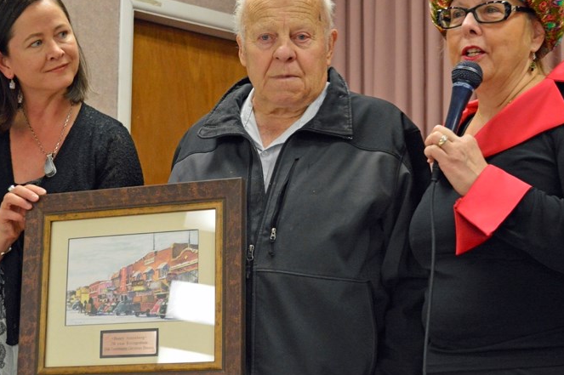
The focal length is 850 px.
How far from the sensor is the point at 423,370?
173 cm

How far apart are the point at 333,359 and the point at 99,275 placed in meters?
0.55

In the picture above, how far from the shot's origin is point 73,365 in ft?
6.14

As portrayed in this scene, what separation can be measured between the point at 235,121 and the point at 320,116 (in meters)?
0.21

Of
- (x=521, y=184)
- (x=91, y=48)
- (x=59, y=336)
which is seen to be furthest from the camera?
(x=91, y=48)

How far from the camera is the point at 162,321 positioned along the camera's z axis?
5.94 ft

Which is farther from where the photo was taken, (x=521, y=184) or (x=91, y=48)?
(x=91, y=48)

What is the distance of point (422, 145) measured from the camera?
2.01 m

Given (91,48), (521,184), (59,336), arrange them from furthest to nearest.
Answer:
(91,48)
(59,336)
(521,184)

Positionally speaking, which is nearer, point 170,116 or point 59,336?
point 59,336

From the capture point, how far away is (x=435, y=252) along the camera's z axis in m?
1.72

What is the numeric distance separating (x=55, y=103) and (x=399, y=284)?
1093 millimetres

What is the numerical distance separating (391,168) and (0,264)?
1.04m

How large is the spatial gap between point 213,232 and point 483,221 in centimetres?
56

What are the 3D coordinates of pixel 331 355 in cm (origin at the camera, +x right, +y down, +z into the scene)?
(10, 35, 180)

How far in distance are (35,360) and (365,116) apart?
0.93 meters

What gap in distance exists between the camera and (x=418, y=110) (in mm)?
4418

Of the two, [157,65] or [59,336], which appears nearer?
[59,336]

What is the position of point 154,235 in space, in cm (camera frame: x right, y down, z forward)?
(-28, 10, 186)

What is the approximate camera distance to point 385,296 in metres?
1.88

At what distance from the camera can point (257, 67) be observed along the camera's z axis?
2024 mm

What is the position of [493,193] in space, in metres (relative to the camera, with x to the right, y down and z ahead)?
(0.40, 0.01, 1.61)

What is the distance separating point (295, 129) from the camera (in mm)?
1990
